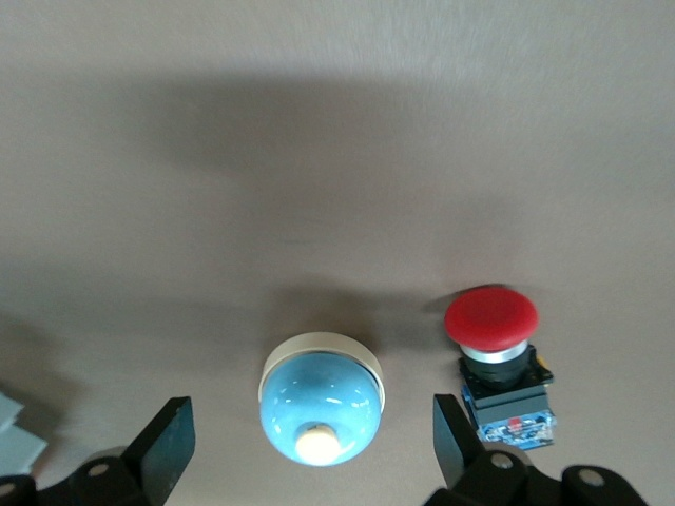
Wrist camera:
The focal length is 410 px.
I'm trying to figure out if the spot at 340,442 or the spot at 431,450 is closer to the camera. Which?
The closer one is the spot at 340,442.
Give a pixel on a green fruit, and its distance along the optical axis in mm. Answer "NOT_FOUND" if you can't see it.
NOT_FOUND
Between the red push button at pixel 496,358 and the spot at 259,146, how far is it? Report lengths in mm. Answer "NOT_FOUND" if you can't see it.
Close to 129 mm.
